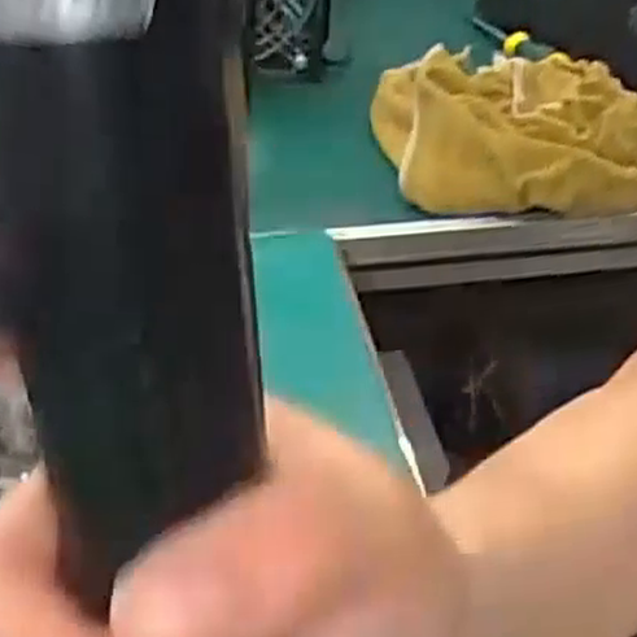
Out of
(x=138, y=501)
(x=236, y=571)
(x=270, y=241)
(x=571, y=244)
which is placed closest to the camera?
(x=236, y=571)

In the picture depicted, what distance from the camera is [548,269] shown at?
1.930ft

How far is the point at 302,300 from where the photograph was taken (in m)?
0.525

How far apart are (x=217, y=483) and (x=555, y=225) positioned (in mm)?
419

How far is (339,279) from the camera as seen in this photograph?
52.6 cm

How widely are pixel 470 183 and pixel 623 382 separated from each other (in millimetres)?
216

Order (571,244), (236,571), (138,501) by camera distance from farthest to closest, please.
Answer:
(571,244)
(138,501)
(236,571)

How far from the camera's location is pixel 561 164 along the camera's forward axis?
1.741 feet

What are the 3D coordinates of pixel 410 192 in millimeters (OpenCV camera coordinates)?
(51, -69, 535)

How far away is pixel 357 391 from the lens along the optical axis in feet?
1.776

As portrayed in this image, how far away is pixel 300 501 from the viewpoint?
0.146 metres

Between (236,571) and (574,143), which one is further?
(574,143)

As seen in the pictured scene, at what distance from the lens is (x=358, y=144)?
0.596 m

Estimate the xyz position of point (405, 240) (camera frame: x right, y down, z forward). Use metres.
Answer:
(0.048, -0.043, 0.533)

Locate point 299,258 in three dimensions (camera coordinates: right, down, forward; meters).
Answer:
(-0.010, -0.031, 0.517)

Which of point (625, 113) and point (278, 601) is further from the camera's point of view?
point (625, 113)

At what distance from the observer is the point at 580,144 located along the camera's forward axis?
21.04 inches

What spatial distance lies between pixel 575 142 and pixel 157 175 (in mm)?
425

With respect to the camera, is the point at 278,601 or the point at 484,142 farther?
the point at 484,142

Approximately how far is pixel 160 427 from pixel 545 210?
41.5 centimetres

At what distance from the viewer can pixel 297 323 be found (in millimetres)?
528

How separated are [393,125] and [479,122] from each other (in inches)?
2.46

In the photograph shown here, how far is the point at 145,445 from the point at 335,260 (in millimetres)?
371
